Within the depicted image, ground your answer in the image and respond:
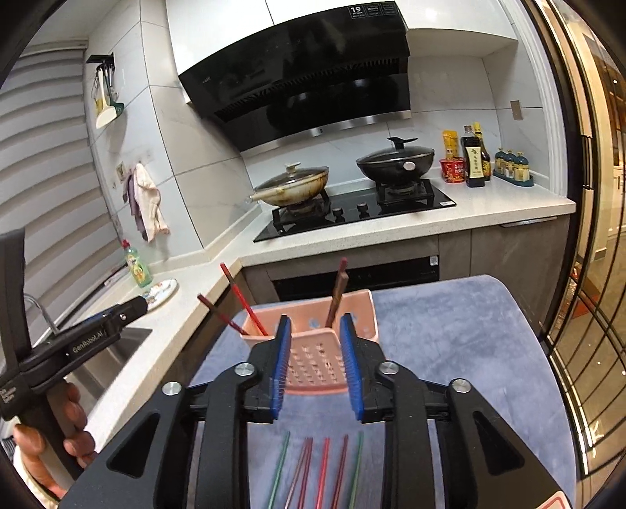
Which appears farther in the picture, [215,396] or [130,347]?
[130,347]

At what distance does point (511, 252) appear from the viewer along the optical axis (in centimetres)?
65.0

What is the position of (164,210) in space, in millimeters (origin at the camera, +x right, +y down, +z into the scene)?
(-585, -203, 801)

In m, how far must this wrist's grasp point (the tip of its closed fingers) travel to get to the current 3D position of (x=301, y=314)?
0.234

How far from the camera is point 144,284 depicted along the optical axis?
863 mm

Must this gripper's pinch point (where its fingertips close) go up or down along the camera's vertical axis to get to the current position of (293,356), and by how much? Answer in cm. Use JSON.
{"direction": "down", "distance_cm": 9.1}

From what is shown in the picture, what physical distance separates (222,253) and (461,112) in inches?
52.94

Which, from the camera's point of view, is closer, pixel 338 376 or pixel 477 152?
pixel 338 376

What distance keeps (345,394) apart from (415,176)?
775 mm

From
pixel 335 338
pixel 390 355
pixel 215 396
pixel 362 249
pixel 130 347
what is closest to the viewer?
pixel 215 396

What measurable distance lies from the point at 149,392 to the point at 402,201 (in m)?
0.983

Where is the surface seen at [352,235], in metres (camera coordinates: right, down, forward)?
(0.115, -0.085, 0.729)

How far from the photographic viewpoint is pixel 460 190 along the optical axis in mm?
840

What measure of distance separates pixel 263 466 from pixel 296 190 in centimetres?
83.2

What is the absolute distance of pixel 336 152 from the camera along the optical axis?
1.147m

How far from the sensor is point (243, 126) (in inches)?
39.57

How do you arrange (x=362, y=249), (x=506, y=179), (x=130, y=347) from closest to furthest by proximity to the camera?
(x=130, y=347) → (x=362, y=249) → (x=506, y=179)

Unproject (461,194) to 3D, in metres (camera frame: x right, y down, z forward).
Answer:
(0.579, -0.273, 0.806)

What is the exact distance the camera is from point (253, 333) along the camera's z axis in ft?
1.141

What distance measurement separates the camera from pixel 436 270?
74.4 centimetres

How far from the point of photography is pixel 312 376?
0.338 meters

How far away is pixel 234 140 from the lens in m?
1.073

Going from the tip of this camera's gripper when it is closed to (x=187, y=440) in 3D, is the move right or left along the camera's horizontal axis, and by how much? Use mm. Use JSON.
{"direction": "left", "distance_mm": 40}

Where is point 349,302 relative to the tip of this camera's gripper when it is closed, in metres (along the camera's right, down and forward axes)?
(0.048, 0.019, 0.208)

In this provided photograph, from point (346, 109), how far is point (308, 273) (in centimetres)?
76.3

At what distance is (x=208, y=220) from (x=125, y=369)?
25.91 inches

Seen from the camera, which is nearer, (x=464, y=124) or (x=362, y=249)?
(x=362, y=249)
